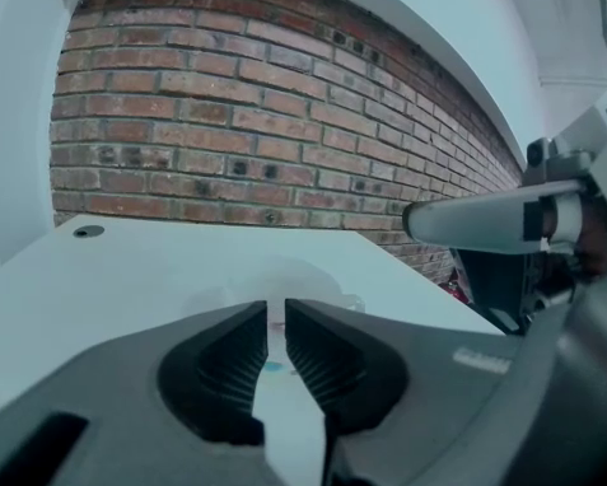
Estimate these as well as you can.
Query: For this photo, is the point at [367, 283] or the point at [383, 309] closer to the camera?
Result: The point at [383, 309]
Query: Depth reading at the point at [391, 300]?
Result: 12.7 inches
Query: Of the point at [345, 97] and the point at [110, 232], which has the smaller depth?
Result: The point at [110, 232]
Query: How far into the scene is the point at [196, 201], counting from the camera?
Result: 15.8 inches
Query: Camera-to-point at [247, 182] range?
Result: 17.1 inches
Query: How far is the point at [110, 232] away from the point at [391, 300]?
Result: 21.7 inches
